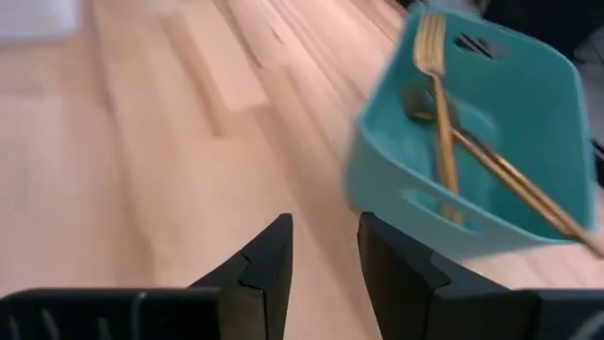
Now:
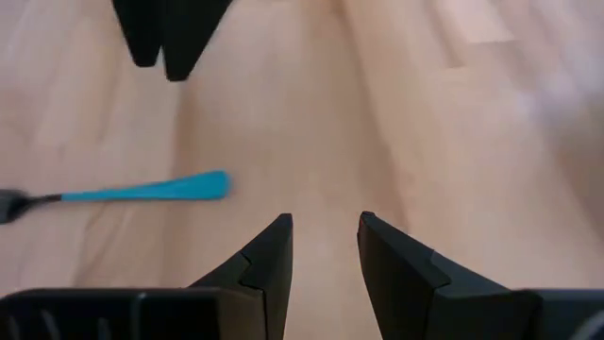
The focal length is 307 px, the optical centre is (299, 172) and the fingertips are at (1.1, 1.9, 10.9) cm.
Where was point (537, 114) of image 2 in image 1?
[289, 169]
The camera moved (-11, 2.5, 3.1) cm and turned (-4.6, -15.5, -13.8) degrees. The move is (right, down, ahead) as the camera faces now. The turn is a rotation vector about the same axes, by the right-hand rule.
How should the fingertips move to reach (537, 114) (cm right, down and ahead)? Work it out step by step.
Same point in image 1: (289, 169)
Lens distortion: small
Without the rotation = (289, 169) rotated by (4.6, 15.5, 13.8) degrees = (377, 152)
Parallax in x = 377 - 537 = -160 px
Pixels from centre = 377 - 299 = 78 px
Depth = (focal length * move right - pixels from centre * move ahead) / parallax = (307 * (-11) - 78 * 3.1) / (-160) = (-3377 - 241.8) / (-160) = -3618.8 / (-160) = 22.6 cm
Right of the camera ≈ 17.8 cm
Down from the camera ≈ -4.3 cm
Offset = (right, down, depth) - fingertips = (17.8, -4.3, 22.6) - (1.1, 1.9, 10.9) = (16.7, -6.2, 11.7) cm
Would the fingertips close on that exact spot? no
